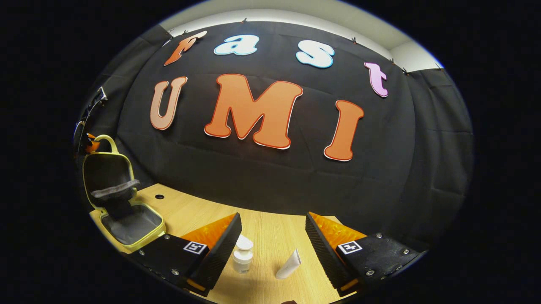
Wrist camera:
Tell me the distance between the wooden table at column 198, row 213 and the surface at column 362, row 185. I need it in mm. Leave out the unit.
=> 869
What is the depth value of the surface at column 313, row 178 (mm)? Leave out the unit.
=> 598
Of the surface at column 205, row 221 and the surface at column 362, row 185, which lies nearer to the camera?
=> surface at column 205, row 221
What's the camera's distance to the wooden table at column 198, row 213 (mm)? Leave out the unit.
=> 514
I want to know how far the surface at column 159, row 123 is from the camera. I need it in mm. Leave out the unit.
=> 500
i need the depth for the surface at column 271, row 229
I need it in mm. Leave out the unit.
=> 528
